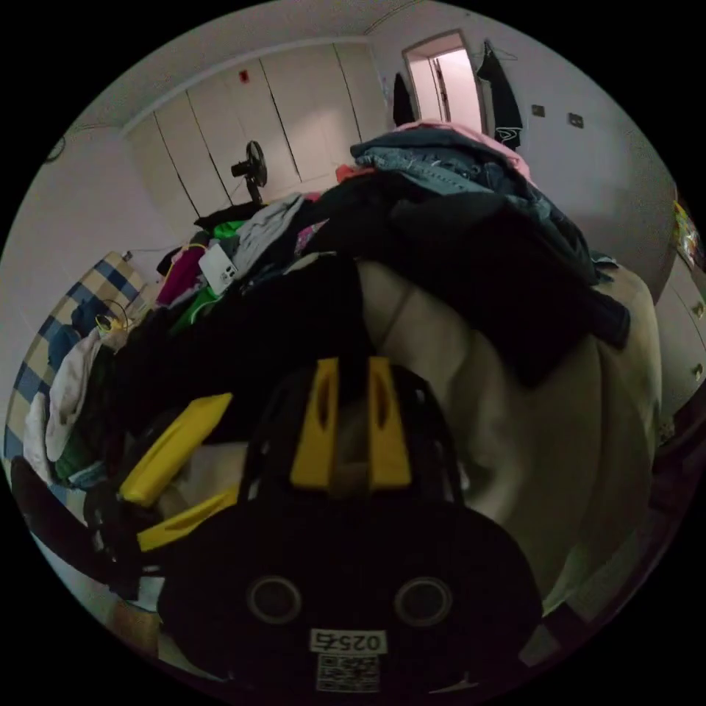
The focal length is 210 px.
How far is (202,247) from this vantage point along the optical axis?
0.420 meters
